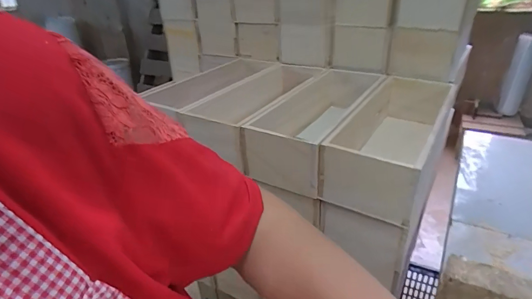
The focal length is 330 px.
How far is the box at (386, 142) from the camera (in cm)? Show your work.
Edges: (405, 78), (357, 212)
Physical size ~ 23.5 cm
Apparent size = sqrt((405 - 357)**2 + (212 - 78)**2) = 142 px
Depth = focal length * physical size / apparent size = 330 * 23.5 / 142 = 54.6 cm
